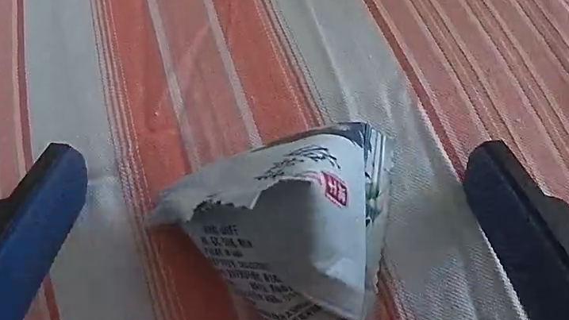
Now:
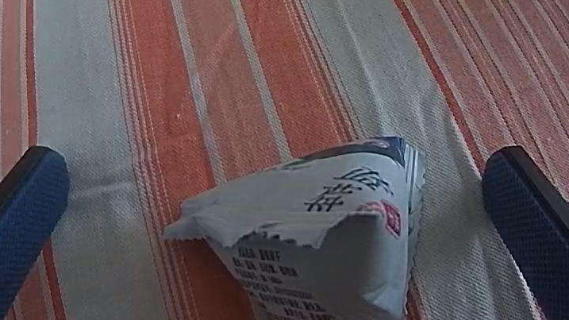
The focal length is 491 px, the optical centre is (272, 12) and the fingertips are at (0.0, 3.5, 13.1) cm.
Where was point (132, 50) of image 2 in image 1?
[114, 54]
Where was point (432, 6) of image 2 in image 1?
out of view
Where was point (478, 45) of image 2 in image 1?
[445, 33]
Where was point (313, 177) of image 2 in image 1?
[271, 156]
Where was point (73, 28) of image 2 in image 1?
[60, 38]
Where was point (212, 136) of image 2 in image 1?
[188, 129]
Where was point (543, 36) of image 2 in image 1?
[511, 21]
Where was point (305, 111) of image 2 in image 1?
[275, 101]
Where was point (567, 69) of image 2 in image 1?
[537, 51]
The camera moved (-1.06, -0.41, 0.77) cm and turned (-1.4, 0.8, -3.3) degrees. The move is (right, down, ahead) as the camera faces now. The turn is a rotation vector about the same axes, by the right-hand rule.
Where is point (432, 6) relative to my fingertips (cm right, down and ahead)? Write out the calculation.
Same point in image 1: out of view, so can't triangulate
Depth ≈ 14.3 cm
Right of the camera = (x − centre x) × depth ÷ focal length = (432 − 272) × 14.3 ÷ 491 = 4.7 cm
Down from the camera = (y − centre y) × depth ÷ focal length = (6 − 12) × 14.3 ÷ 491 = -0.2 cm
Offset = (right, down, depth) − fingertips = (4.7, -0.2, 14.3) − (0.0, 3.5, 13.1) = (4.7, -3.7, 1.2) cm
Between the fingers? no
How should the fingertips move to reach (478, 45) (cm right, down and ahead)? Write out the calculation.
Same point in image 1: (445, 33)
Lens distortion: too large to triangulate
Depth ≈ 13.4 cm
Right of the camera ≈ 6.0 cm
Down from the camera ≈ 1.0 cm
Offset = (right, down, depth) − fingertips = (6.0, 1.0, 13.4) − (0.0, 3.5, 13.1) = (6.0, -2.5, 0.3) cm
Between the fingers? no
